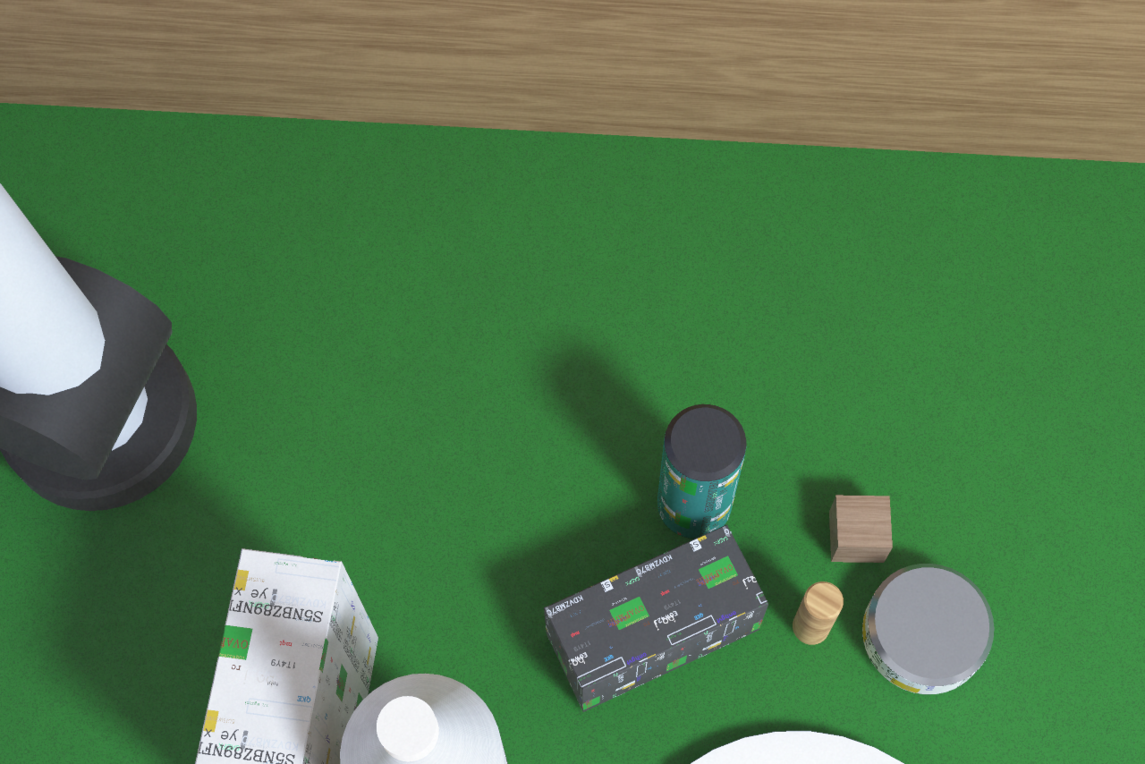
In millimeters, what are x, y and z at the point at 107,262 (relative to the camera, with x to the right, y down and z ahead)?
(-354, -91, 1302)

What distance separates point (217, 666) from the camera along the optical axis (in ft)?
3.250

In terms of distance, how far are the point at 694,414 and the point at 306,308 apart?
0.341 meters

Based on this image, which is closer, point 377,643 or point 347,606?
point 347,606

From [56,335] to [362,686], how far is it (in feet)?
1.007

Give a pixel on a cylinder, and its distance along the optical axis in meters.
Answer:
(818, 613), 1.119 meters

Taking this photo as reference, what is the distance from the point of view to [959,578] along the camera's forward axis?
1166 millimetres

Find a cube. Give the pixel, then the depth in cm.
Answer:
(860, 529), 117.7 cm

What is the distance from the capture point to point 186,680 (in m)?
1.180

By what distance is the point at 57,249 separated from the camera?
4.287 feet

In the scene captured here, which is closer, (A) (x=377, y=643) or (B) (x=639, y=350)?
(A) (x=377, y=643)

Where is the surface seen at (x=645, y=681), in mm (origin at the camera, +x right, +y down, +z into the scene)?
(50, 205, 1169)

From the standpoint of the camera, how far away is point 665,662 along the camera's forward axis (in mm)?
1142

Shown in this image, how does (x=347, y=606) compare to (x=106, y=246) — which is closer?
(x=347, y=606)

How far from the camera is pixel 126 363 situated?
113.5cm

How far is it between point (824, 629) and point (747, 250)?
0.310 meters

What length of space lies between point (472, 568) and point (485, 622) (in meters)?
0.040

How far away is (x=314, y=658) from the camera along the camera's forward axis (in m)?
0.992

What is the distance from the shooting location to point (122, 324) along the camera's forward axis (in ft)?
3.713
